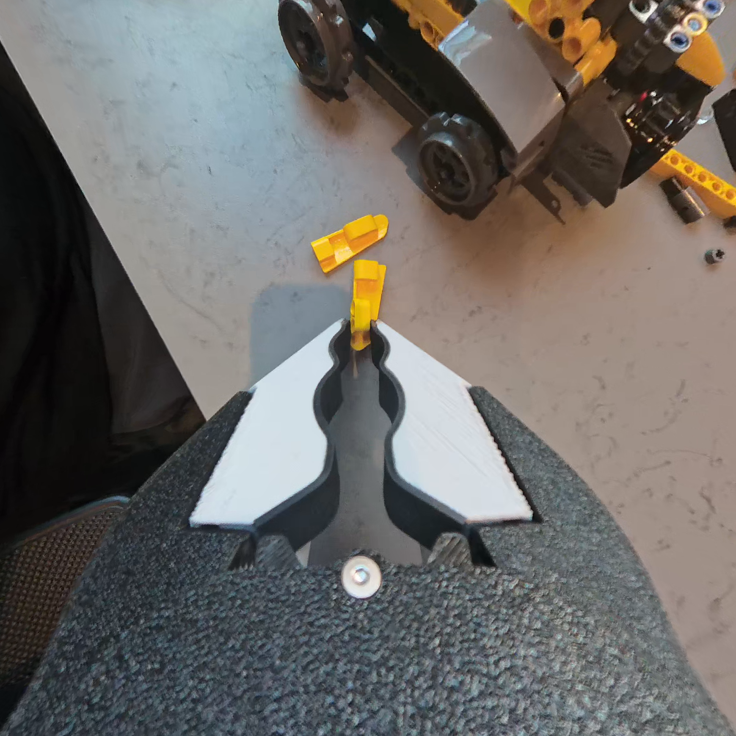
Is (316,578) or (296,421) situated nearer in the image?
(316,578)

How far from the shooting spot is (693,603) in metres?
0.169

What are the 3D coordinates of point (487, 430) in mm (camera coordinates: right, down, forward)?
(29, 15, 84)

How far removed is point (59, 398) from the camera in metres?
0.226

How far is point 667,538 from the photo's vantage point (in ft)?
0.554

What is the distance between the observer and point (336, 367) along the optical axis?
105 mm

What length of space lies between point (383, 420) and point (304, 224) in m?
0.100

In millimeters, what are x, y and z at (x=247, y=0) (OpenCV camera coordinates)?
(-59, -178, 160)

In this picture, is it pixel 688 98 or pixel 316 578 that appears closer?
pixel 316 578

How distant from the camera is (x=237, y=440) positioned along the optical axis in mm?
80

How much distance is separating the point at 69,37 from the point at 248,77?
8.4cm

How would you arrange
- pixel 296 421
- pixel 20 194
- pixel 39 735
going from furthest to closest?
pixel 20 194, pixel 296 421, pixel 39 735

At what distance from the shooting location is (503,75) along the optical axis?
105 millimetres

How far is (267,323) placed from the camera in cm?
15.9

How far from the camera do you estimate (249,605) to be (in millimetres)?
49

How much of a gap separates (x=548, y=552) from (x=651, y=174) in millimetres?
204

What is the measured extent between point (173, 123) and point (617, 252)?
0.224 metres

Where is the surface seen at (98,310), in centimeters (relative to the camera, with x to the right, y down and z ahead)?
(-18.1, -3.9, 22.5)

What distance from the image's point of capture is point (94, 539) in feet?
0.624

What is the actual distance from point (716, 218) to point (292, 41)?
22.3 cm

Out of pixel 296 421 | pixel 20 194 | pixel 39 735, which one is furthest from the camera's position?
pixel 20 194

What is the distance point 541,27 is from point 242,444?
0.519ft

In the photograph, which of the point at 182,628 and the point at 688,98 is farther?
the point at 688,98
